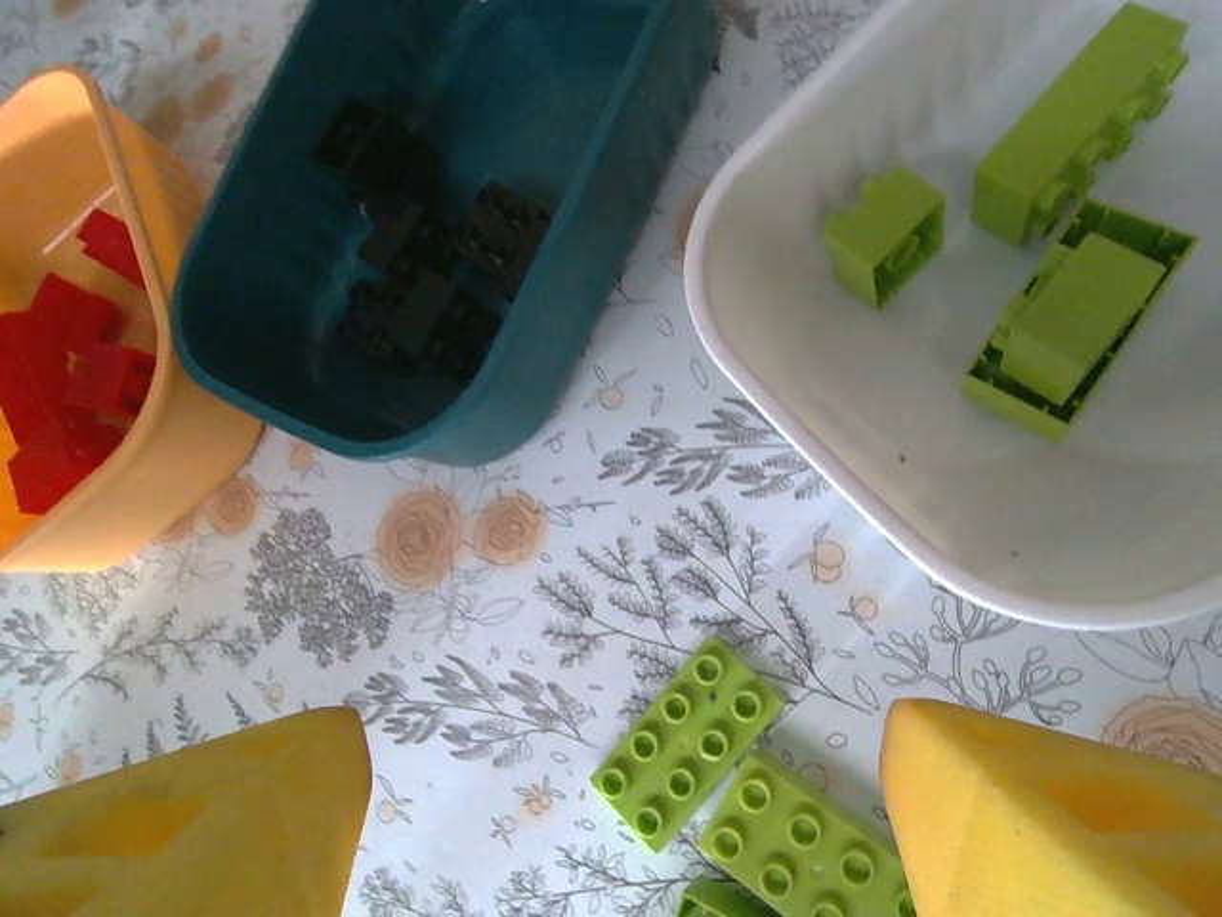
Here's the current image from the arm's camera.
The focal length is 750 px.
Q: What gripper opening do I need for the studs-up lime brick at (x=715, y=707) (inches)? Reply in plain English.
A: The width of the studs-up lime brick at (x=715, y=707) is 1.2 inches.
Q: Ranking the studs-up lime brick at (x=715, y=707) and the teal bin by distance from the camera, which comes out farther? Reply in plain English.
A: Looking at the studs-up lime brick at (x=715, y=707) and the teal bin, the one further back is the teal bin.
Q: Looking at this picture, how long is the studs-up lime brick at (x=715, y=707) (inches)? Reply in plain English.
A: Measured along its longest side, the studs-up lime brick at (x=715, y=707) is about 2.4 inches.
